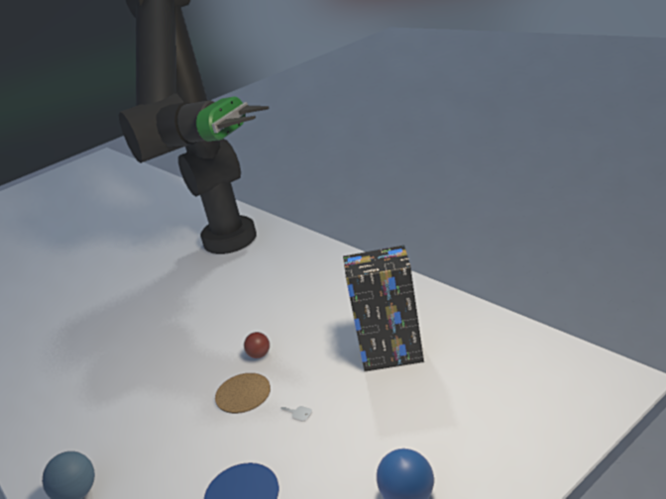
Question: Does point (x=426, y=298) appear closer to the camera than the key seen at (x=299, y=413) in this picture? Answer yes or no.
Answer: no

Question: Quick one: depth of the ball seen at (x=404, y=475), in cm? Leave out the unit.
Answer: 75.4

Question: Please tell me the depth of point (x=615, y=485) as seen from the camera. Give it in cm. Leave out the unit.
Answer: 180.5

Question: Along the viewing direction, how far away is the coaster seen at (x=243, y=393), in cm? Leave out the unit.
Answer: 100.6

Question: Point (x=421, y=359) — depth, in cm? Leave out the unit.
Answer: 100.2

